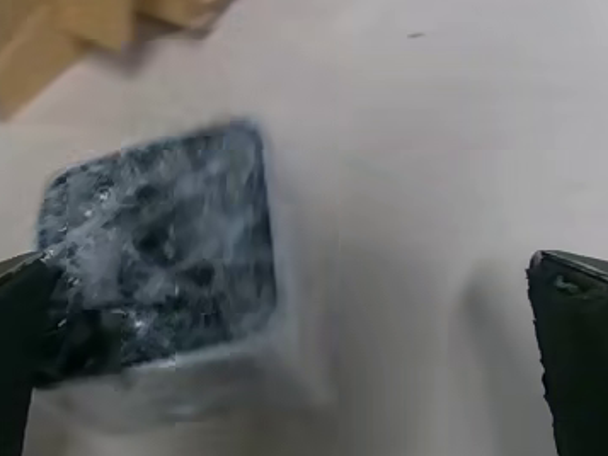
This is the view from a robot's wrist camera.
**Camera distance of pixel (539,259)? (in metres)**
0.102 metres.

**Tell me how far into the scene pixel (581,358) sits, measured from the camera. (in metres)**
0.088 metres.

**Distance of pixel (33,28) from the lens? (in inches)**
5.5 inches.

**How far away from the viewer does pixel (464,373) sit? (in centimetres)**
11.7 centimetres.

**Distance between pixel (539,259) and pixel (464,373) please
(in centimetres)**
2.6 centimetres.

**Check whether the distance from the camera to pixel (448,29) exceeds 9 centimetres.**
Yes.

